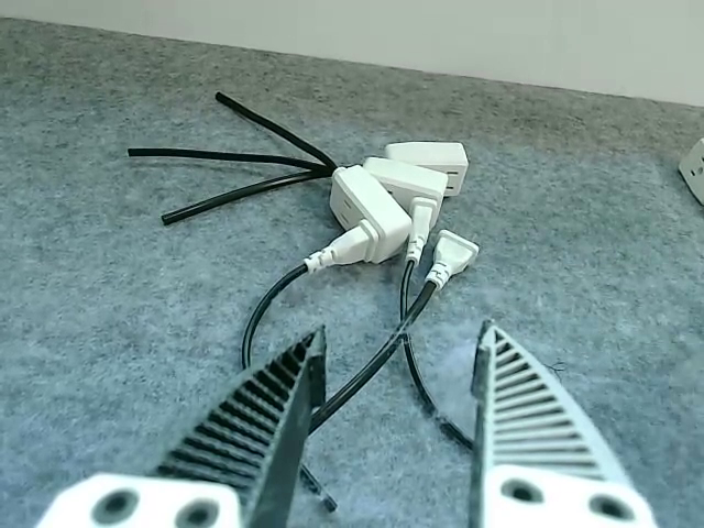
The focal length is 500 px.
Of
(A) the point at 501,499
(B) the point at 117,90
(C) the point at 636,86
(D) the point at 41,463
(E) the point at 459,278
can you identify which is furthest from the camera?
(C) the point at 636,86

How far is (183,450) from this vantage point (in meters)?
0.088

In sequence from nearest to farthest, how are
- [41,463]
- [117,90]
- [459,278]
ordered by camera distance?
[41,463], [459,278], [117,90]

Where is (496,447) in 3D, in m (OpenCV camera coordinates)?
(0.025, 0.031, 0.086)

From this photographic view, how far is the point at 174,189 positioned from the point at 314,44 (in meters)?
0.199

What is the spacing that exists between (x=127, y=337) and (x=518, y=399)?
0.556ft

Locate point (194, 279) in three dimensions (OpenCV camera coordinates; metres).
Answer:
(-0.075, 0.007, 0.235)

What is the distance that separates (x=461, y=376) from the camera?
221 mm

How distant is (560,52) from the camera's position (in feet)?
1.375

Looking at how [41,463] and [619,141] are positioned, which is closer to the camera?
[41,463]

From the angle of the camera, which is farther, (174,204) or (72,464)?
(174,204)

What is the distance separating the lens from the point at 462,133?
1.190 ft

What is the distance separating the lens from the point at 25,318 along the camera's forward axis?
8.19 inches

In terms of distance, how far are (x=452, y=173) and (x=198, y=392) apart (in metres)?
0.183

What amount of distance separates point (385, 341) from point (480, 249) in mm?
89

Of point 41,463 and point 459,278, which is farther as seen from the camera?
point 459,278

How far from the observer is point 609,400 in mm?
225

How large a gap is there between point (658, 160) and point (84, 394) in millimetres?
407

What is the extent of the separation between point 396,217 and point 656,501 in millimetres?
161

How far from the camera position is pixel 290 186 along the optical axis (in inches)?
11.52

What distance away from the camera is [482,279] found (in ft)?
0.866

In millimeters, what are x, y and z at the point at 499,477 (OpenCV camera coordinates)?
(22, 32, 75)

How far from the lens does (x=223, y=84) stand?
358 mm
